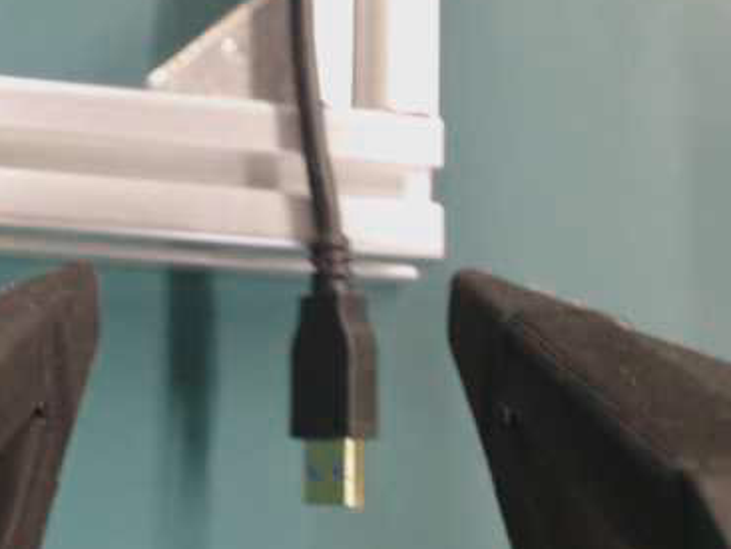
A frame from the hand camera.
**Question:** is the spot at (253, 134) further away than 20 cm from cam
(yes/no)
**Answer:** Yes.

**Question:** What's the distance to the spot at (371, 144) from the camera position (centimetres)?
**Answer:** The depth of the spot at (371, 144) is 26.3 cm.

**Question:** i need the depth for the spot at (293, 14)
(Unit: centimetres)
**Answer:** The spot at (293, 14) lies at roughly 26.6 cm from the camera.

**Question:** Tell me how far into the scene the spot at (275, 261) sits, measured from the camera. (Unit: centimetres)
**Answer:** The range from the camera to the spot at (275, 261) is 26.4 cm.

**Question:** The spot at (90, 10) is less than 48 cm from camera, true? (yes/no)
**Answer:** Yes.

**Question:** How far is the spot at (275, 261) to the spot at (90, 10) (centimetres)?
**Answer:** As the crow flies, the spot at (275, 261) to the spot at (90, 10) is 7.2 cm.

